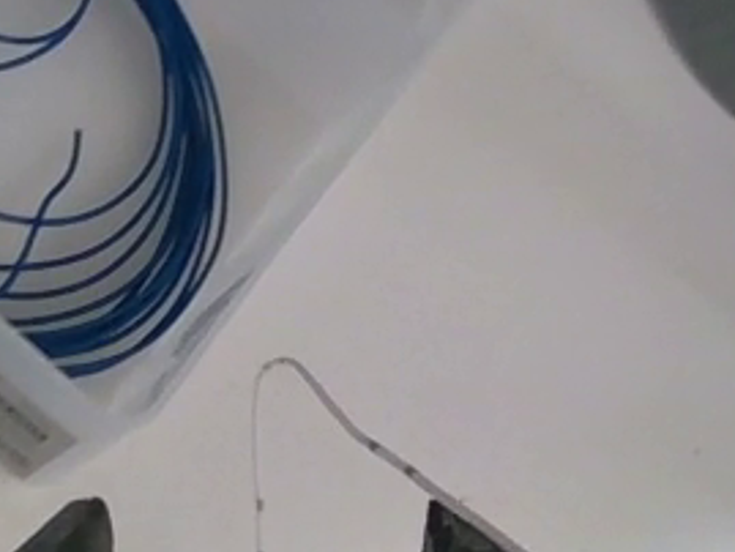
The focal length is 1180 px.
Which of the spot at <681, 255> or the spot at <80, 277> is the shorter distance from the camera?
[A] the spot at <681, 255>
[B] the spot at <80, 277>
B

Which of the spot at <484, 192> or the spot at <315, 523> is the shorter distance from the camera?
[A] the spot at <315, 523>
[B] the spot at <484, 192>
A

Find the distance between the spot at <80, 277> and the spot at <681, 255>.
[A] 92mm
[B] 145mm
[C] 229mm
C

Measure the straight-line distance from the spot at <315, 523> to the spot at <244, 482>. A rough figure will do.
23mm

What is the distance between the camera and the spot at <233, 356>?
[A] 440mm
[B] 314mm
B

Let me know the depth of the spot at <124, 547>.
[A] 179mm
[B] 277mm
B

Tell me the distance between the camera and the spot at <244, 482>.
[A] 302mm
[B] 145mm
A

